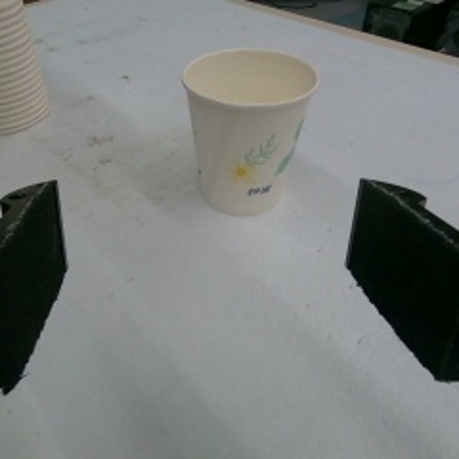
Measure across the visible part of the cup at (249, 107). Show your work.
Physical size ≈ 9.8 cm
Opposite edges: (249, 50), (249, 215)
Size in pixels = 215 - 50 = 165 px
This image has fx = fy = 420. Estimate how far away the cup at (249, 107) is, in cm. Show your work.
Distance = focal length × physical size / size in pixels = 420 × 9.8 / 165 = 24.9 cm
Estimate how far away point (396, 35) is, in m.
1.40
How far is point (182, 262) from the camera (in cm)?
23.5
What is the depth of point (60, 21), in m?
0.55
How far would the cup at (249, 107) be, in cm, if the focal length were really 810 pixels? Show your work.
Distance = focal length × physical size / size in pixels = 810 × 9.8 / 165 = 48.1 cm
